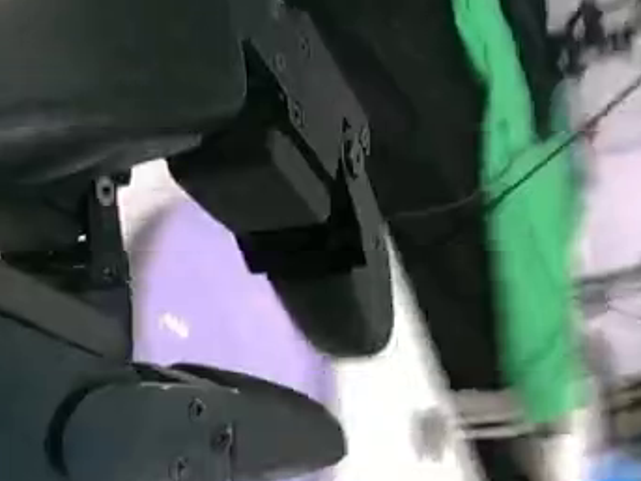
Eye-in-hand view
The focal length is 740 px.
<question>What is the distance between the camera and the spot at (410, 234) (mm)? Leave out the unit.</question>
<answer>937</answer>
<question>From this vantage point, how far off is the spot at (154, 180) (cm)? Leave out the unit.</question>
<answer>38.0</answer>
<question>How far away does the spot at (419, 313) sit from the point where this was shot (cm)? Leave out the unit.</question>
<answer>98.1</answer>
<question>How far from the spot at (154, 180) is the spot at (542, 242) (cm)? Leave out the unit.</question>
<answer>72.0</answer>
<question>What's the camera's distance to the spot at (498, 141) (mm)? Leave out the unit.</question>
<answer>870</answer>
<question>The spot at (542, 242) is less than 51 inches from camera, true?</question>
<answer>Yes.</answer>
